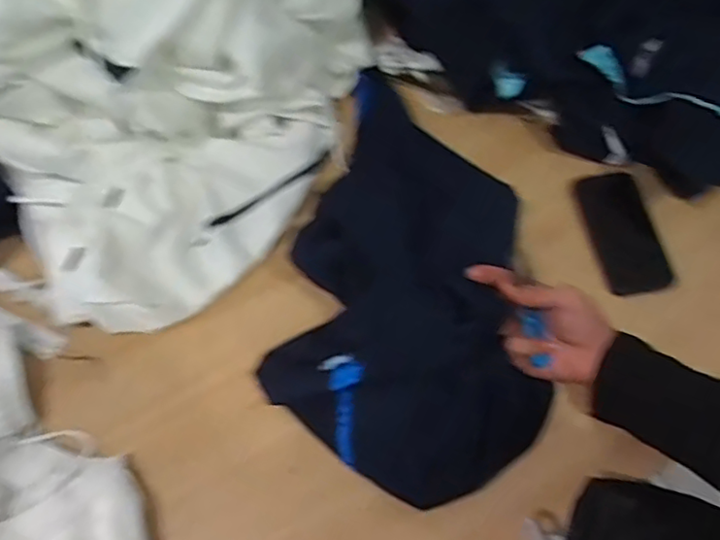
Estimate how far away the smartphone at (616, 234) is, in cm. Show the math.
Edge pixels: (597, 175), (646, 293)
Actual size parallel to the image plane ≈ 14.5 cm
Size in the image = √((646 − 597)² + (293 − 175)²) = 128 px
Focal length ≈ 610 px
Depth = focal length × actual size / size in the image = 610 × 14.5 / 128 = 69.1 cm
